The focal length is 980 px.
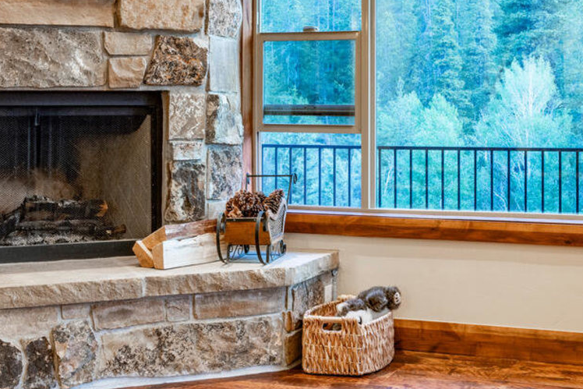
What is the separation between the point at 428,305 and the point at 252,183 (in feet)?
3.12

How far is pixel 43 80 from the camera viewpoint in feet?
12.8

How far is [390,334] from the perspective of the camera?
4.10 metres

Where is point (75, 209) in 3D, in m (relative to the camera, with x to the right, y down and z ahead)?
(-0.92, 0.06, 4.21)

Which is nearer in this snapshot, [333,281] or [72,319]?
[72,319]

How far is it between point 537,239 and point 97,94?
1.94 metres

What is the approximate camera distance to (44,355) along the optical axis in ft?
12.1

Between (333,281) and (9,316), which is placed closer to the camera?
(9,316)

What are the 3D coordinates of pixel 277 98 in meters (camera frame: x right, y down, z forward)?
(-0.06, -0.45, 4.50)

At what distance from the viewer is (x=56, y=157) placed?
13.7 feet

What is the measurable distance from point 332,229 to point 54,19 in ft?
4.95

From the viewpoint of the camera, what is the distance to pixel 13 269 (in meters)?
3.92

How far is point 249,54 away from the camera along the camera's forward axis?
4497mm

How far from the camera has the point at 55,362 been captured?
12.1ft

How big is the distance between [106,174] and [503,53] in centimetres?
180

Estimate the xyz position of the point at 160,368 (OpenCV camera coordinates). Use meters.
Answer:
(-0.50, 0.66, 3.84)

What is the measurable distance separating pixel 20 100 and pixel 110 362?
3.64 feet

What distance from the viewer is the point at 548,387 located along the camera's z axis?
3768mm

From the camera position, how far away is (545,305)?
4.12 meters

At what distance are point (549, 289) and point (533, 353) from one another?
275 mm
